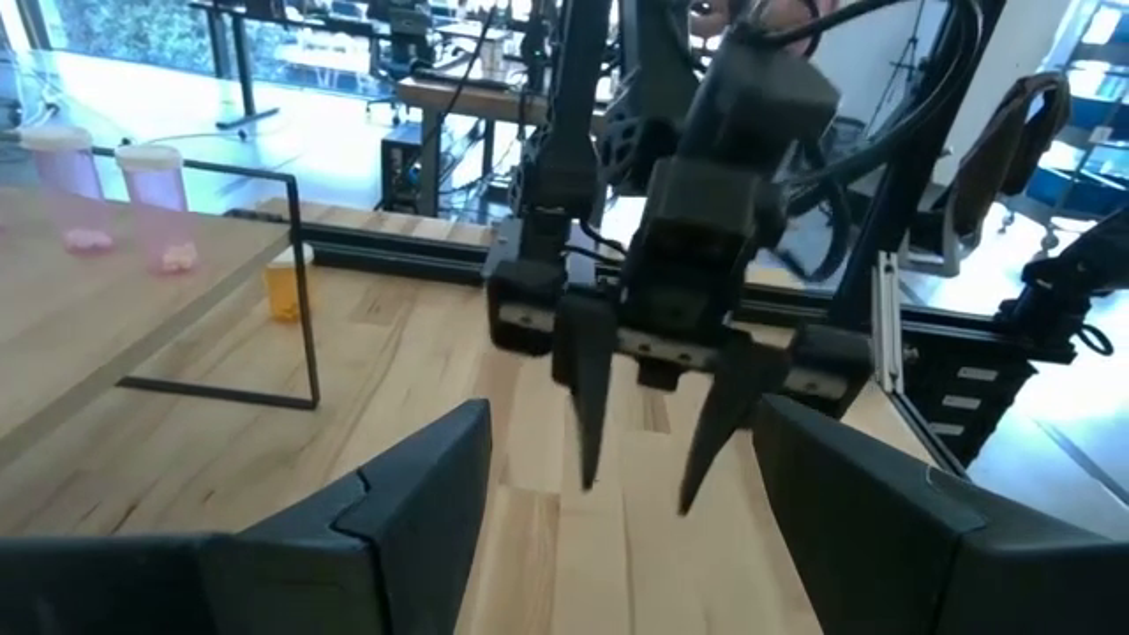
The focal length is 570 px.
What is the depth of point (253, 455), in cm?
38.8
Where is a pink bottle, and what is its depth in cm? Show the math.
Location: (150, 164)
Edge pixels: (146, 145), (174, 272)
Span in the image = sqrt((174 - 146)^2 + (272 - 145)^2) = 130 px
Actual span ≈ 6.3 cm
Depth = focal length * actual span / span in the image = 570 * 6.3 / 130 = 27.6 cm
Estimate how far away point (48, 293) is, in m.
0.262
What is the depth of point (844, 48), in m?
3.595
